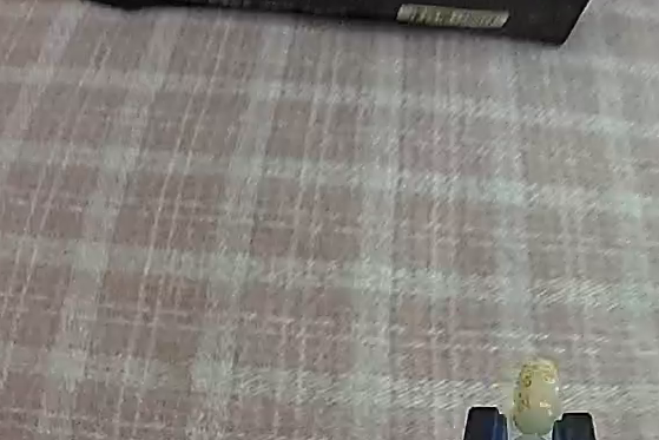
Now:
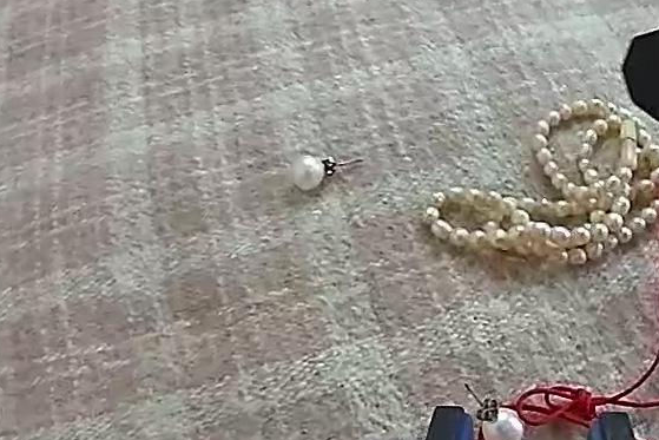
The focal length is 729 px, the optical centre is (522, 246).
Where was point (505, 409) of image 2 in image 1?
out of view
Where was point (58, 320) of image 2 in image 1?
out of view
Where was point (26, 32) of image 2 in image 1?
[272, 201]
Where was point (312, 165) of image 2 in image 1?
out of view
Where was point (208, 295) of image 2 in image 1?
out of view
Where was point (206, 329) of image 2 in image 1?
out of view
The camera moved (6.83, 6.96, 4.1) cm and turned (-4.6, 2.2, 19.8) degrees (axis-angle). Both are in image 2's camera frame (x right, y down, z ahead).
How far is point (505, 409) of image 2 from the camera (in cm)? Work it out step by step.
Match in image 1: out of view, so can't triangulate
Estimated depth ≈ 14.9 cm
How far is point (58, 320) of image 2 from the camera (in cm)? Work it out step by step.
Match in image 1: out of view, so can't triangulate
Estimated depth ≈ 15.0 cm
